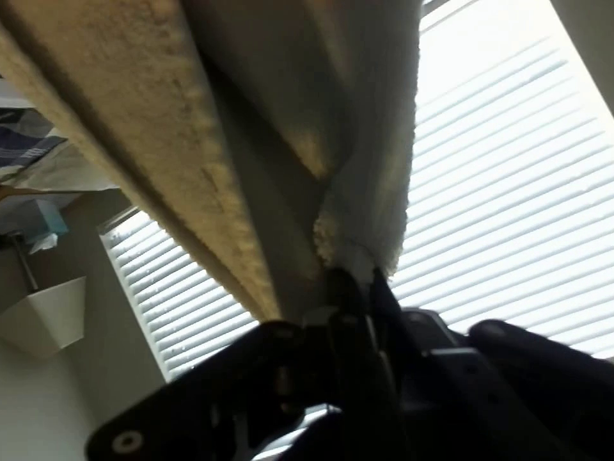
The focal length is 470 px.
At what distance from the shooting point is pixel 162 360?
1.822m

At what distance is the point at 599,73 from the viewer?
1333 millimetres

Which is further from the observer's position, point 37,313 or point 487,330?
point 37,313

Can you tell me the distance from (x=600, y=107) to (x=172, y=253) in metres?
1.445

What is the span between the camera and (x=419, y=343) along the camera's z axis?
0.382 ft

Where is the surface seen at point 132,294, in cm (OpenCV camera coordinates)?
(-69.3, 25.6, 182.1)

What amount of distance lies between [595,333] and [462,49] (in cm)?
89.8

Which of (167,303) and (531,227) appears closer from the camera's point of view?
(531,227)

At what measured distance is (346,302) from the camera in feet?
0.470

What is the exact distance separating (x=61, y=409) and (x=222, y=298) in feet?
2.587

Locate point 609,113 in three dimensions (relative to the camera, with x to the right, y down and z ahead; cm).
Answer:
(81.7, -31.7, 133.4)

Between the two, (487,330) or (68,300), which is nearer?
(487,330)

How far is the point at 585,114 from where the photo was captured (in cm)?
134.5

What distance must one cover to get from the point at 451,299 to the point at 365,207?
4.591ft

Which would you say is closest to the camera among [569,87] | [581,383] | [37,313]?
[581,383]

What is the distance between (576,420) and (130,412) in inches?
3.74

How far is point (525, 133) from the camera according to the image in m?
1.382

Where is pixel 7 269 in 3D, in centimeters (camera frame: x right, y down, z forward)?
(-119.2, 15.7, 179.7)

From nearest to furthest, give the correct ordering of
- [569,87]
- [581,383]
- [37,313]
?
1. [581,383]
2. [569,87]
3. [37,313]

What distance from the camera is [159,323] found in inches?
71.38

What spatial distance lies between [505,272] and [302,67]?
1.418m

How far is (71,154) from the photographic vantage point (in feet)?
3.960

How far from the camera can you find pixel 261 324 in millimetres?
123
